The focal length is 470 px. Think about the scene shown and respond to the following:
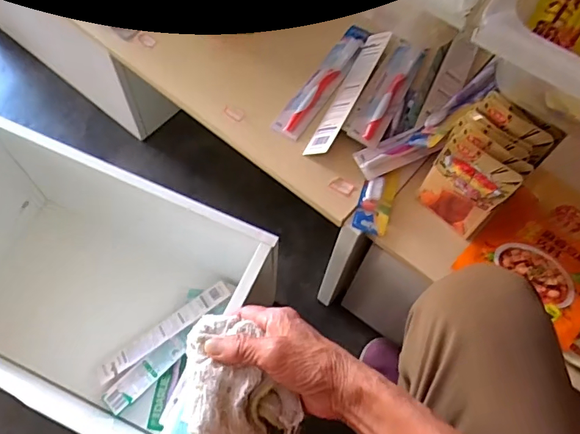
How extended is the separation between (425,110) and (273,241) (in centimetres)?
26.9

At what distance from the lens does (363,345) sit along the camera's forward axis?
826 millimetres

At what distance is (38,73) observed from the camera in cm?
106.3

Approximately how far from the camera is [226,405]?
35.3 cm

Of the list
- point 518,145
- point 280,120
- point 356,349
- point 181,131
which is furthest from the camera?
point 181,131

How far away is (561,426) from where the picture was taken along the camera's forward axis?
1.079ft

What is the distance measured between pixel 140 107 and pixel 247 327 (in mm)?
674

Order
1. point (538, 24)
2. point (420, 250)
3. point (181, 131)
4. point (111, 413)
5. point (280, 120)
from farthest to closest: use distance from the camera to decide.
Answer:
point (181, 131), point (111, 413), point (280, 120), point (420, 250), point (538, 24)

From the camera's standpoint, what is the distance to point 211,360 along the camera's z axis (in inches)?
14.32

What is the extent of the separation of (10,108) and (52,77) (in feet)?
0.390

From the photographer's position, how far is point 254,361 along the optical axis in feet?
1.140

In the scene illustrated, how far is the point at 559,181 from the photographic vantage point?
2.027ft

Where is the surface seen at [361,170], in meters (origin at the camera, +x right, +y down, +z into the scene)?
(0.088, -0.057, 0.586)

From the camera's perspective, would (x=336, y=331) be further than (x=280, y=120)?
Yes

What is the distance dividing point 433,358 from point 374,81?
0.405 meters

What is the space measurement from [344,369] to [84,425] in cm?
50.6

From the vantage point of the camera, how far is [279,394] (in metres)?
0.373

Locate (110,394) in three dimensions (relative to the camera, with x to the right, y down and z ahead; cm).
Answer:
(-27.5, 27.2, 72.7)

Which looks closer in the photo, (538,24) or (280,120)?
(538,24)

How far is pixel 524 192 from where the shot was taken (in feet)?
2.004

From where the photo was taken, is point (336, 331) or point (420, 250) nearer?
point (420, 250)

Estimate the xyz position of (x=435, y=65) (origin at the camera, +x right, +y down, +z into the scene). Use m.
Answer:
(0.204, -0.213, 0.667)

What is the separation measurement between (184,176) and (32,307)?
37.3 cm
